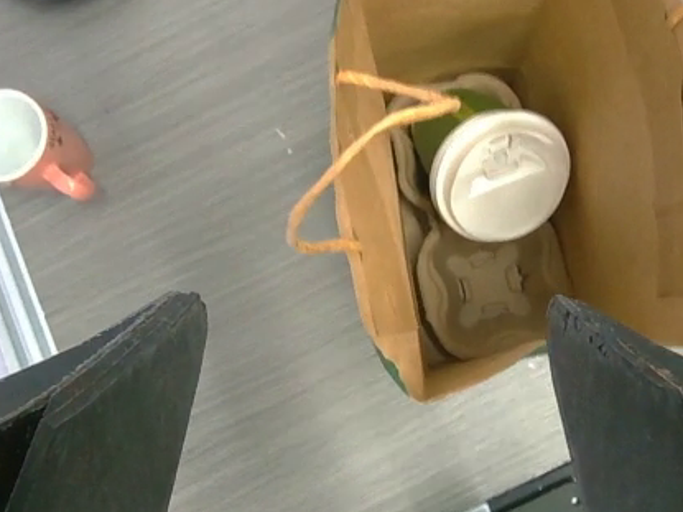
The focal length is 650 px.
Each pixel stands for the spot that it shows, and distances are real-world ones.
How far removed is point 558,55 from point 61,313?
43.7 centimetres

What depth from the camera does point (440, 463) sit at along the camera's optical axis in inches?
19.61

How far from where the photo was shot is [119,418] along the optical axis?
4.04 inches

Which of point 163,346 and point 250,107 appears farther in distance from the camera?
point 250,107

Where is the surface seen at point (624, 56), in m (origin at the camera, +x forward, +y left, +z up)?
(0.288, -0.132, 0.093)

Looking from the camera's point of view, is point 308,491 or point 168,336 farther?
point 308,491

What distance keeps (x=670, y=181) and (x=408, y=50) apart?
0.660ft

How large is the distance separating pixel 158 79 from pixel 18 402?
1.705 ft

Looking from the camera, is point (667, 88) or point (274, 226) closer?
point (667, 88)

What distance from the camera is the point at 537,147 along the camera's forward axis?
1.238 ft

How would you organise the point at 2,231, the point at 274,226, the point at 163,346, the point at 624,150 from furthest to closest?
the point at 2,231 → the point at 274,226 → the point at 624,150 → the point at 163,346

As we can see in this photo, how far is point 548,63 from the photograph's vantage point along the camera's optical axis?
0.39 meters

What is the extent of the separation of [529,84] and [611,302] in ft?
0.55

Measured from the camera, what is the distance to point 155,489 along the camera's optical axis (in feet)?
0.39

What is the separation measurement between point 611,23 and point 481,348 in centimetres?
26.5

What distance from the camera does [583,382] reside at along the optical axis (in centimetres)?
11.8

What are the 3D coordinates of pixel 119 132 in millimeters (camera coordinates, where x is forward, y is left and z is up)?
(563, 190, 106)

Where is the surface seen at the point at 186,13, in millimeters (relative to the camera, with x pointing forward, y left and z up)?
(566, 135, 212)

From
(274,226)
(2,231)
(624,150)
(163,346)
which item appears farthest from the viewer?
(2,231)

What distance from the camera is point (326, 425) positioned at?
513 millimetres

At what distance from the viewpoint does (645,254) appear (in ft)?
0.98

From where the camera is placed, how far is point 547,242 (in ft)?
1.56

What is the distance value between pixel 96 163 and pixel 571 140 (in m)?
0.39
